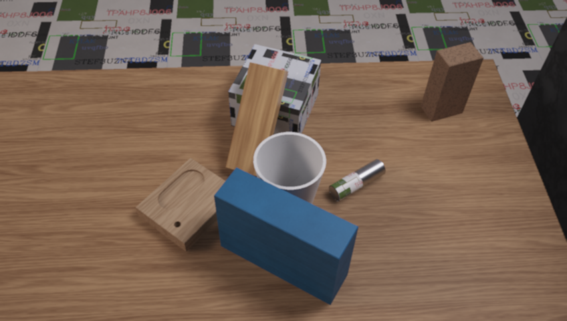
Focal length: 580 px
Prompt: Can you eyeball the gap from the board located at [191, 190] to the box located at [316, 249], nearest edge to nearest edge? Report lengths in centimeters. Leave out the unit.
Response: 2.0

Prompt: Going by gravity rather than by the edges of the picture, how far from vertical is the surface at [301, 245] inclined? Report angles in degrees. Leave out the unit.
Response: 0

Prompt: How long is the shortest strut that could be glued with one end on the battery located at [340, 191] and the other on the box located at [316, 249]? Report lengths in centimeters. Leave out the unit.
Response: 7.6

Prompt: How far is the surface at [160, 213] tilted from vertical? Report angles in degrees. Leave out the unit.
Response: 90

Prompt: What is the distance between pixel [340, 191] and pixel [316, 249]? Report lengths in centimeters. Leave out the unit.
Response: 14.7

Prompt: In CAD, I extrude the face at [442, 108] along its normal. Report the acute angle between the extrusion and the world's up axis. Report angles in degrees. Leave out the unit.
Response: 90

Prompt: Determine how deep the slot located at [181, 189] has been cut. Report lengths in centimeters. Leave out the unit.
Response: 0.4

